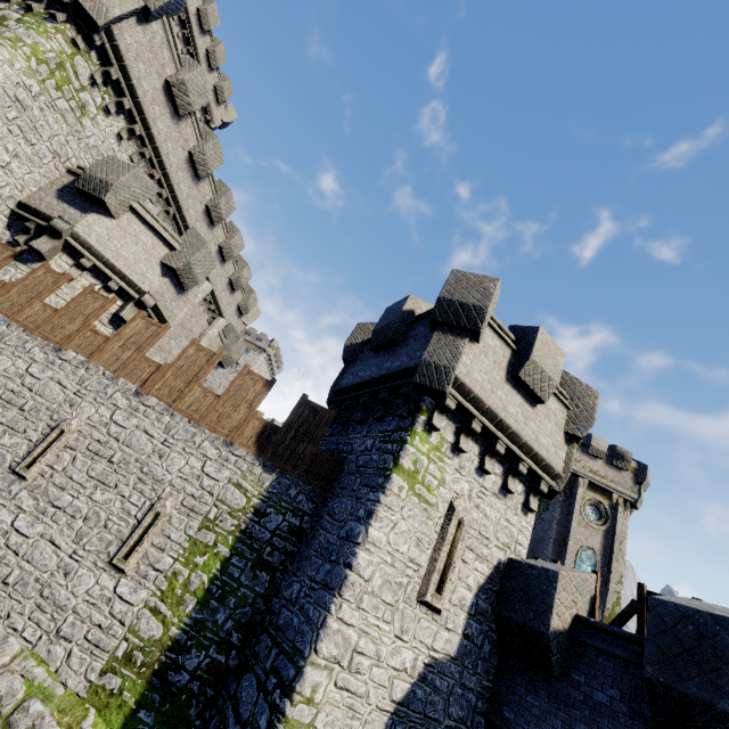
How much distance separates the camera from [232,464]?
972 centimetres

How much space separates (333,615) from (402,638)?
1.71 m

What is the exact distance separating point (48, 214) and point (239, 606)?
14.0 metres

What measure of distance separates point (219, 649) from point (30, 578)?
4.53 m

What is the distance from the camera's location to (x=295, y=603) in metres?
7.59

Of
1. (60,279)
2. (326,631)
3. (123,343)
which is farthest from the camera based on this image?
(60,279)

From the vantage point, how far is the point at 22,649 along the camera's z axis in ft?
24.6

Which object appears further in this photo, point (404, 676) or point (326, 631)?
point (404, 676)

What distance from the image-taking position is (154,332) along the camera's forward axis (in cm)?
1138

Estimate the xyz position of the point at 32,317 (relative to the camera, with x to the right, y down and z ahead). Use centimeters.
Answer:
(-1018, -145, 1118)

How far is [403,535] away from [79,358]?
1041cm

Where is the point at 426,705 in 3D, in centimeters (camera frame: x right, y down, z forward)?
(124, 680, 727)

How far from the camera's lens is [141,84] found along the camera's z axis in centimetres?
1445

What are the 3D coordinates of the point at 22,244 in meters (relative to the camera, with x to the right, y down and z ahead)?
(-11.66, -4.10, 12.42)

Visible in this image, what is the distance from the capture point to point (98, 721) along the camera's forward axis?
7.11 m

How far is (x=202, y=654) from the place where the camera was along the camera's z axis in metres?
7.77

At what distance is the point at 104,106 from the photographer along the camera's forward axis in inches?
548

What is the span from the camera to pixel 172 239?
14.7 m

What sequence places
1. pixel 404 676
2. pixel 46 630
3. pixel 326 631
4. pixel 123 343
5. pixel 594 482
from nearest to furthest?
pixel 326 631 < pixel 404 676 < pixel 46 630 < pixel 123 343 < pixel 594 482

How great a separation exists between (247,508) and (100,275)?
10.6 m

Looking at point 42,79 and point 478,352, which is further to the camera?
point 42,79

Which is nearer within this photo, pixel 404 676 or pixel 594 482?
pixel 404 676

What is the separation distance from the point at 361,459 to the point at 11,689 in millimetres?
8105
